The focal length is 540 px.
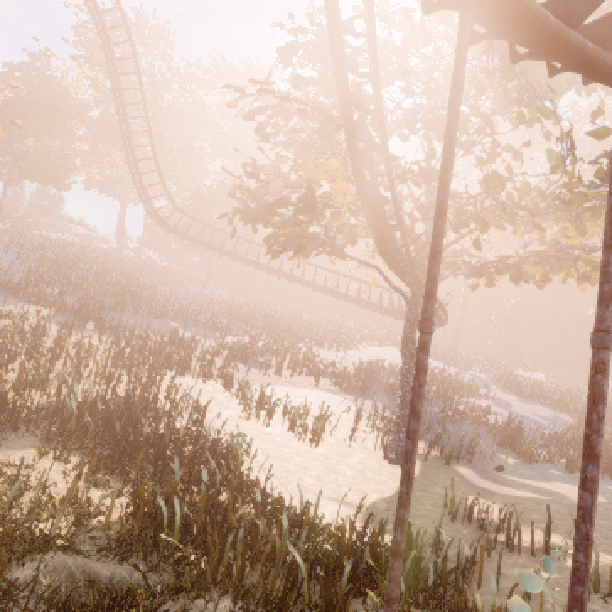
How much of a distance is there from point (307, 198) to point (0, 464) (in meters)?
11.4

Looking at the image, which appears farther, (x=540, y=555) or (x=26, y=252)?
(x=26, y=252)

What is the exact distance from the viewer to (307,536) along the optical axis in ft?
40.1

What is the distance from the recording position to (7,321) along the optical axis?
25606mm

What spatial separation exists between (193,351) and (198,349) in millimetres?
3060

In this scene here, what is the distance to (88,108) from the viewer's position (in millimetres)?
57010

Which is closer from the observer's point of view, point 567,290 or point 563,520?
point 563,520

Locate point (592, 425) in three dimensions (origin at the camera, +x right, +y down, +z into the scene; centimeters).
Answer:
(254, 106, 454)

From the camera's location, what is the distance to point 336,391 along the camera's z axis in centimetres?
2743

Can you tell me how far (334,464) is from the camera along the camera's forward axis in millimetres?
17999

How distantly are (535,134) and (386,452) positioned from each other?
39264 mm

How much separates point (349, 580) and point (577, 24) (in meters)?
8.00

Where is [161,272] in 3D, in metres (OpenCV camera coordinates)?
(-14.31, -3.40, 56.27)

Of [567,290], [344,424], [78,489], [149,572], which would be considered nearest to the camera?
[149,572]

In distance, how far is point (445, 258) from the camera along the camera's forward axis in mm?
23057

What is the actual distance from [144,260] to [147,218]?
1053 cm

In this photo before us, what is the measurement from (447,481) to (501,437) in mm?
7462

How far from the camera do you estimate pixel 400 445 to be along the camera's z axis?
19.3m

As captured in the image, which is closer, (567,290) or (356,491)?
(356,491)

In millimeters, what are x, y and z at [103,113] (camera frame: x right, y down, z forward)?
(-18698, -18088, 52796)

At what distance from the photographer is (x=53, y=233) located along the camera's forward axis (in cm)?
6642

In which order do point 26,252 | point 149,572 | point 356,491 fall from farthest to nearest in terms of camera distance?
point 26,252
point 356,491
point 149,572

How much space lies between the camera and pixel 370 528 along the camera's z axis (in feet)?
40.5
